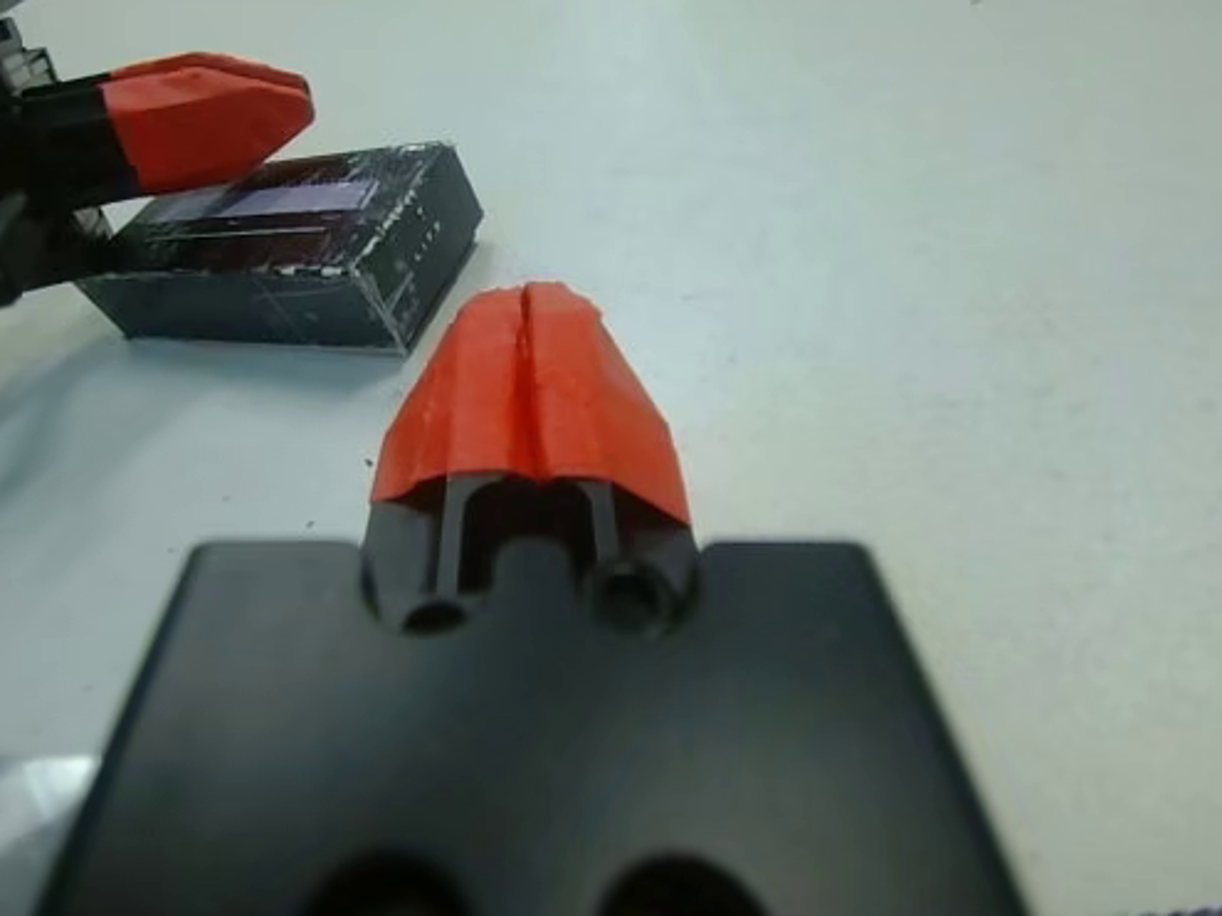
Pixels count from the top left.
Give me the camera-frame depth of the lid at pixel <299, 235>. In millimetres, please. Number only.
189
